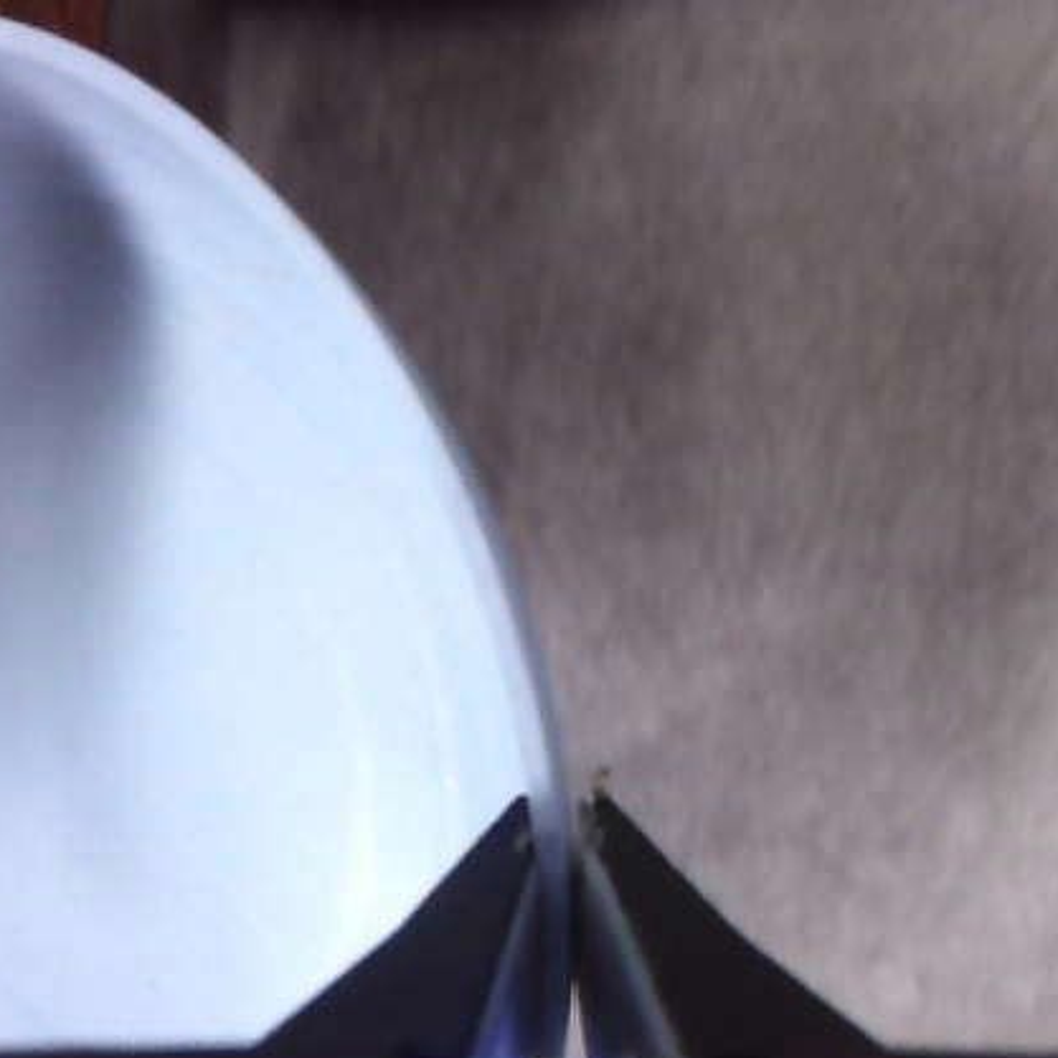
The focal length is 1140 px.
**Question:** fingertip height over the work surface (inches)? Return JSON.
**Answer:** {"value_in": 4.4}

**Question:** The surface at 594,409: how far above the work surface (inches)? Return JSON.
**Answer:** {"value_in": 0.0}

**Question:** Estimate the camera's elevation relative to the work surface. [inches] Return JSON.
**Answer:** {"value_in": 8.6}

